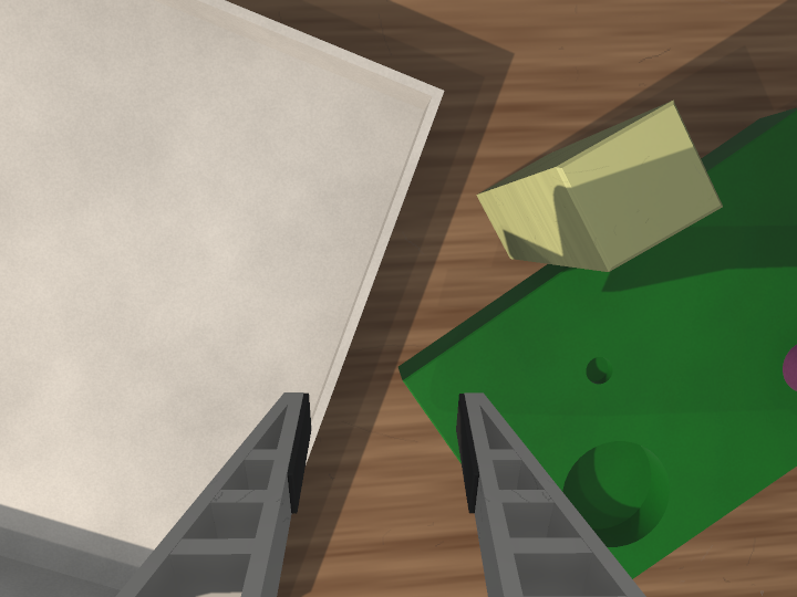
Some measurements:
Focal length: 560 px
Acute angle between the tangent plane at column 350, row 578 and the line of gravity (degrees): 90
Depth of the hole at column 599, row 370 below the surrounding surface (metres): 0.004
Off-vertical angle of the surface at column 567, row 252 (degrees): 0
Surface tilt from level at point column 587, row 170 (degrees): 0
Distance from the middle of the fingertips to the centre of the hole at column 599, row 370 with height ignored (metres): 0.070
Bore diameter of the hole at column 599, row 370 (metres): 0.009
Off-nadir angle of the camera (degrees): 8
